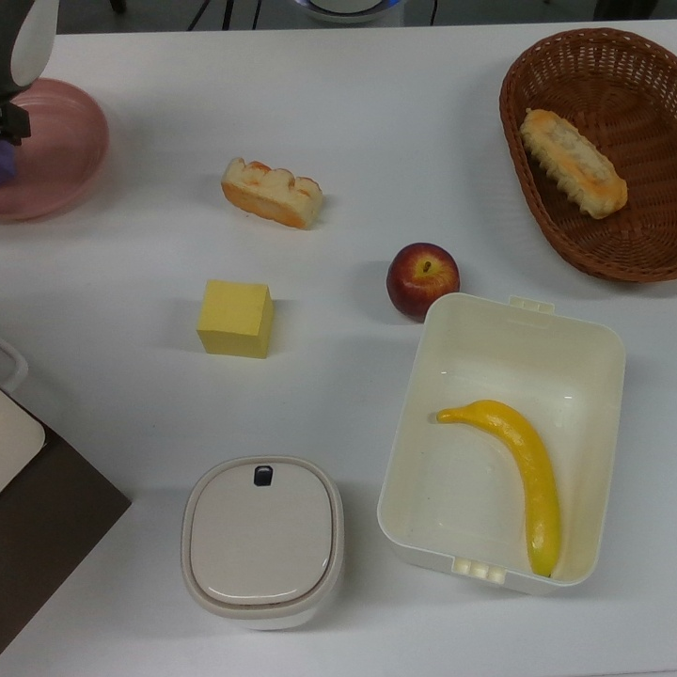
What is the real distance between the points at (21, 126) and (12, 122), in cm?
1.8
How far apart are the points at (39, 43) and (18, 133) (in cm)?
23.8
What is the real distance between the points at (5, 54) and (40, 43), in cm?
3.3
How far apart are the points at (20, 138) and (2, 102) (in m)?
0.091
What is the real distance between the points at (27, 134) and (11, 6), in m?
0.274
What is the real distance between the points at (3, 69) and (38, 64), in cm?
3.1
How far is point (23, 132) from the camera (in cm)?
87.5
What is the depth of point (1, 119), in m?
0.836
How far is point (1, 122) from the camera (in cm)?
83.6
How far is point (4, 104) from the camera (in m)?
0.838
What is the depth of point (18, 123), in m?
0.864
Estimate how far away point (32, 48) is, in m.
0.660
